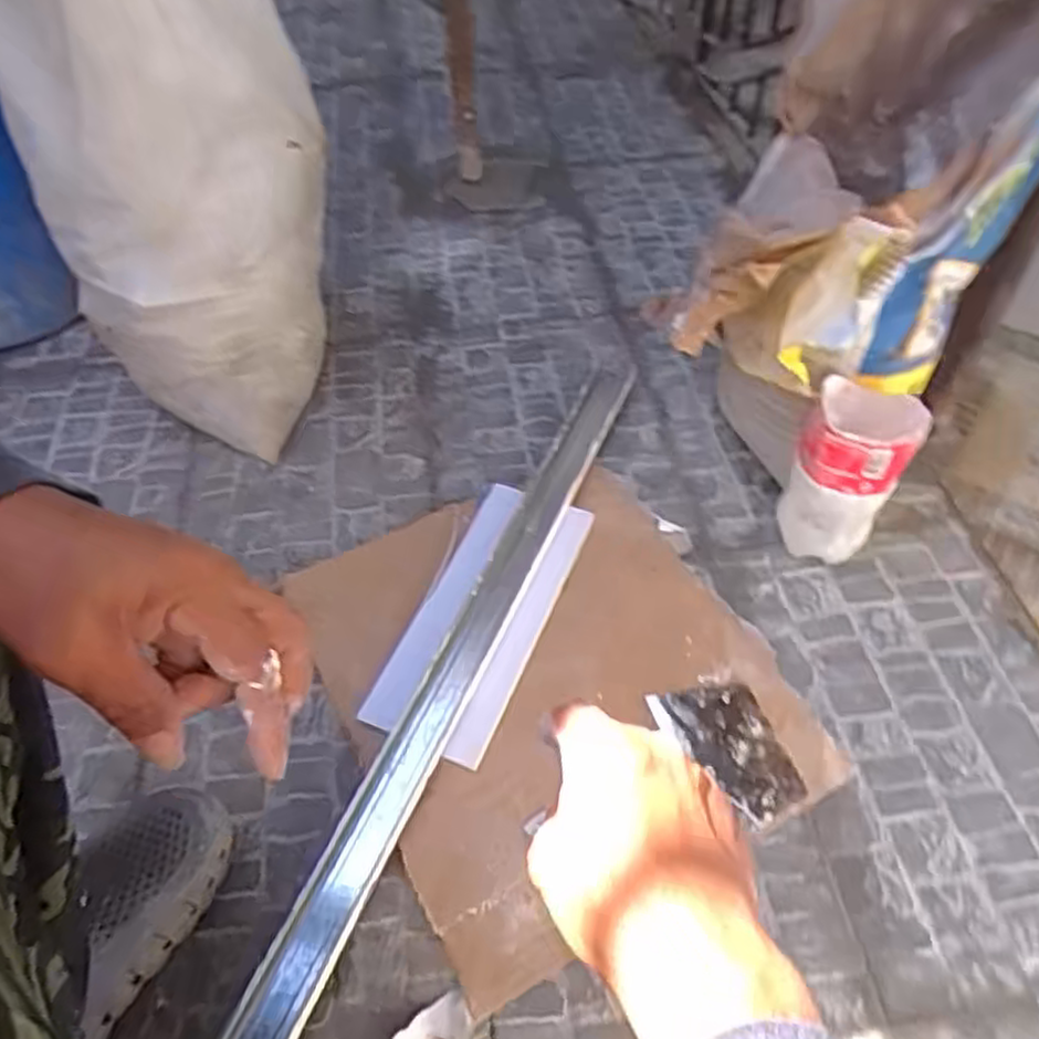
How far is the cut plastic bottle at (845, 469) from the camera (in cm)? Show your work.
Endpoints: (882, 392), (813, 558)
True size ≈ 18.2 cm
Apparent size = √((882 - 813)² + (558 - 392)²) = 180 px
Focal length ≈ 780 px
Depth = focal length · true size / apparent size = 780 · 18.2 / 180 = 78.9 cm
